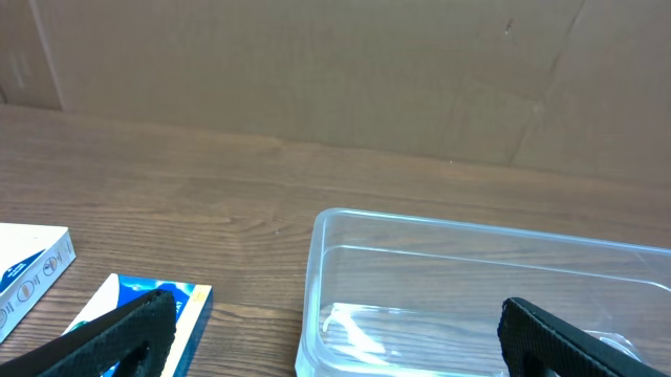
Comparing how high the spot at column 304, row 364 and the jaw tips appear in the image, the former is lower.
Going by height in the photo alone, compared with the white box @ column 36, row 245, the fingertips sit lower.
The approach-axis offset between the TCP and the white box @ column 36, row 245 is 15.2 centimeters.
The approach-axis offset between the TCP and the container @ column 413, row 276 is 16.3 centimeters.
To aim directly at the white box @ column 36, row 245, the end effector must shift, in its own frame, down.
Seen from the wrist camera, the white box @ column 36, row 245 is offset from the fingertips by 24.1 centimeters left.
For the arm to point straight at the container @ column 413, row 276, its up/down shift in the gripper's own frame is 12.8 centimeters down.
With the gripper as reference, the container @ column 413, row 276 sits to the right.
